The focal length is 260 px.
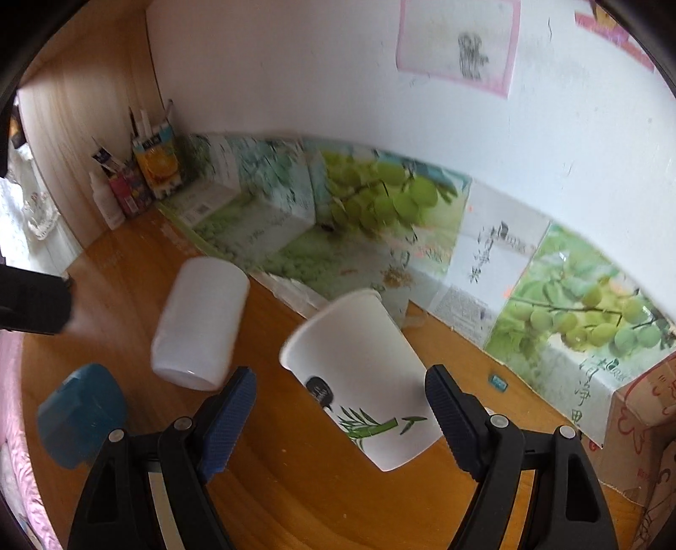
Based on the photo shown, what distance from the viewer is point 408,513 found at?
0.383ft

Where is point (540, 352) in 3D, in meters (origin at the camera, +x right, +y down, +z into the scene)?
(0.166, 0.046, 0.169)

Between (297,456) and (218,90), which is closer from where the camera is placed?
(297,456)

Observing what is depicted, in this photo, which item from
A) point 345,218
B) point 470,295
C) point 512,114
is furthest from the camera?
point 345,218

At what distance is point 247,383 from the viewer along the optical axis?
103 millimetres

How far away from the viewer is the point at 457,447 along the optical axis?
0.07 meters

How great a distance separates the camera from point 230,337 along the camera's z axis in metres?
0.17

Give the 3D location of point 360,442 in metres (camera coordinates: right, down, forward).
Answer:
(0.009, 0.072, 0.116)

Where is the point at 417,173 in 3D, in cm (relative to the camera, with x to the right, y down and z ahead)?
(5.4, -8.9, 16.6)

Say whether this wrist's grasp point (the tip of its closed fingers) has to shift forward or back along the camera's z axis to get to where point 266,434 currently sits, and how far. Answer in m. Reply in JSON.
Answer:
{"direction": "forward", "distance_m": 0.025}

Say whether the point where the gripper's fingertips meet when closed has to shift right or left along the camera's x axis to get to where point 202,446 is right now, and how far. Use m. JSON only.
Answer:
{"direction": "left", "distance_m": 0.044}

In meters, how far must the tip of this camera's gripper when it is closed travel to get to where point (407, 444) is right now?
0.05

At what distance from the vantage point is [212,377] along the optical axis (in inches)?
5.78

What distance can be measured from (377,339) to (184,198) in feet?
1.40

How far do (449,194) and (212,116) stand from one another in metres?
0.33

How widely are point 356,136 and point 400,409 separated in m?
0.19

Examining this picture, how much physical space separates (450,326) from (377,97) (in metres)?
0.18

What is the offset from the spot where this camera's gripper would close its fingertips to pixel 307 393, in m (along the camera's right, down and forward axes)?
(-0.025, 0.030, 0.043)

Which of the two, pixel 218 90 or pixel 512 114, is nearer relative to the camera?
pixel 512 114

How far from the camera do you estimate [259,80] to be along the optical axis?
0.18 m

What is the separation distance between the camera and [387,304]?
21.2 centimetres

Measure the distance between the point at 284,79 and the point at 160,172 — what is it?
1.062ft

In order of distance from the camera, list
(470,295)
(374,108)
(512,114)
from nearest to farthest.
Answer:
(512,114) < (374,108) < (470,295)

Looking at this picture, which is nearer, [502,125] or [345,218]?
[502,125]

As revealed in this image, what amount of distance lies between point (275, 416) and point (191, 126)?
459 millimetres

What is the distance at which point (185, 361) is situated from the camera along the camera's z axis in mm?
138

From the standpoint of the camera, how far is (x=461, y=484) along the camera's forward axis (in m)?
0.12
